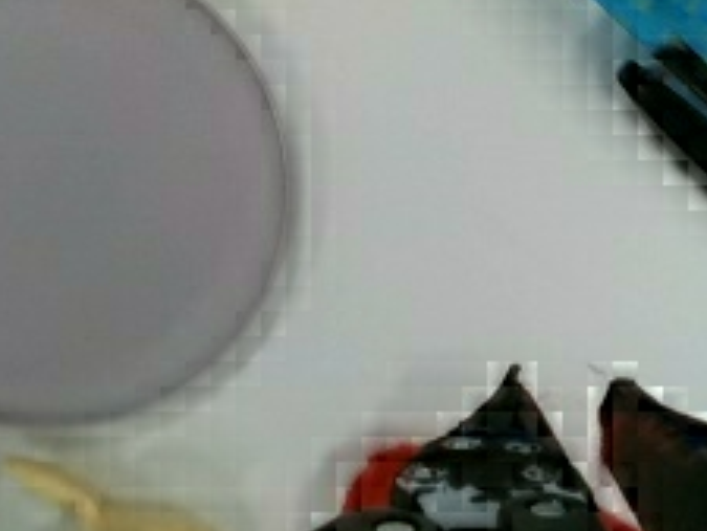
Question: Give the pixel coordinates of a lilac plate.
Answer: (x=39, y=174)

